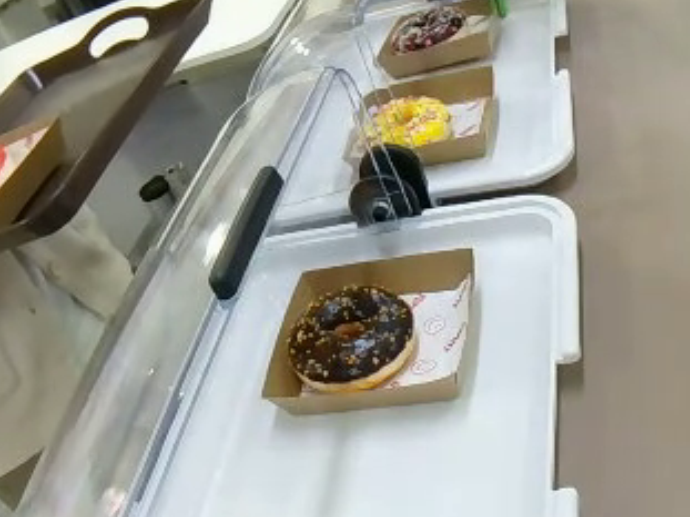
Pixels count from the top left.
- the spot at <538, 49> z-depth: 0.848 meters
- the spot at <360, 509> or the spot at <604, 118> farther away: The spot at <604, 118>
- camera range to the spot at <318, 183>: 0.769 meters
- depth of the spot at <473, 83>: 0.814 meters
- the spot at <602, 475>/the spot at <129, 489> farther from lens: The spot at <602, 475>
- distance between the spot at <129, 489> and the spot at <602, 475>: 0.271 meters
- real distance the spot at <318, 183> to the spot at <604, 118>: 0.279 meters
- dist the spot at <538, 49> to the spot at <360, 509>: 0.571 meters
